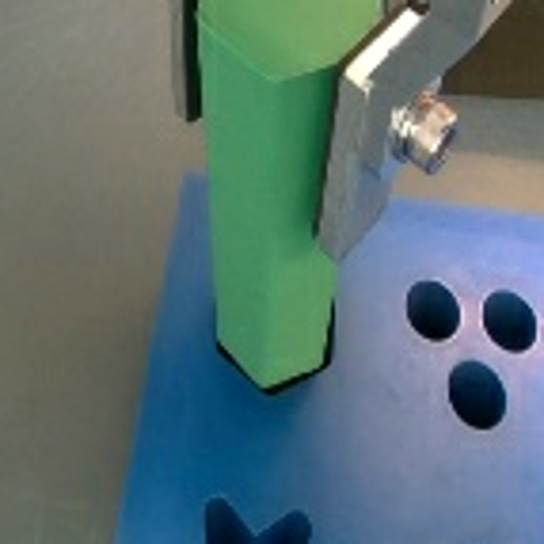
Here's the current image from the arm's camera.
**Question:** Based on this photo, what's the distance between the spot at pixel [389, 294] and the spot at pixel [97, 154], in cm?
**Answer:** It comes to 16.7 cm.

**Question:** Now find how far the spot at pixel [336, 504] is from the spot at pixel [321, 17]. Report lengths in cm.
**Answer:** Close to 10.7 cm.

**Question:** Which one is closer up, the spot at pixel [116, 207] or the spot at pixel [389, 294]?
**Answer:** The spot at pixel [389, 294] is the nearer one.

